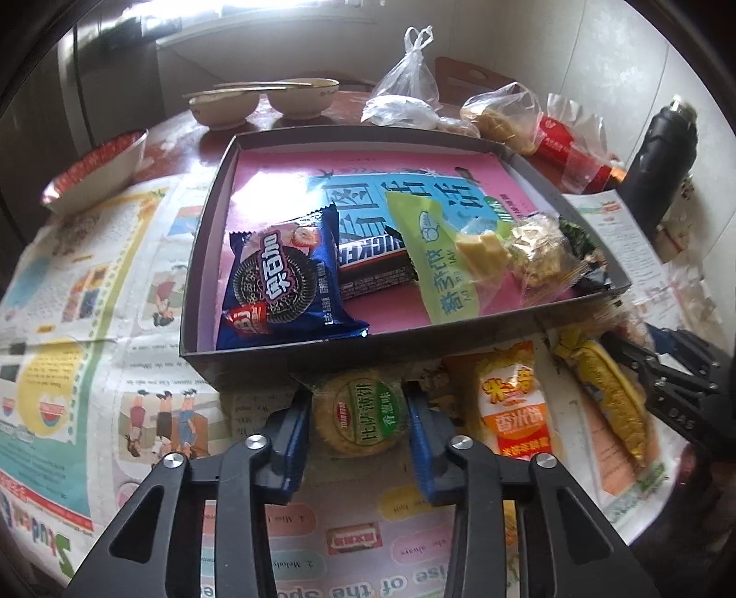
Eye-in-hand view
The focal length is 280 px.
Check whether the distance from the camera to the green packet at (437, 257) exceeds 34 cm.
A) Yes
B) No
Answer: B
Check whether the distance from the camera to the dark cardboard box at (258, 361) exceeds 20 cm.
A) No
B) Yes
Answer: A
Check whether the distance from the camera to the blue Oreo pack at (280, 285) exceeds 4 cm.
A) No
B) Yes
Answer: B
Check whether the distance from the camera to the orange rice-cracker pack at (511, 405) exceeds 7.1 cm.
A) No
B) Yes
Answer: B
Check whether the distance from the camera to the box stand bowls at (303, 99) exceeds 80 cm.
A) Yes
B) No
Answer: B
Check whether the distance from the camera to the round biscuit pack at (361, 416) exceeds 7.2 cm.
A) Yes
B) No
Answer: A
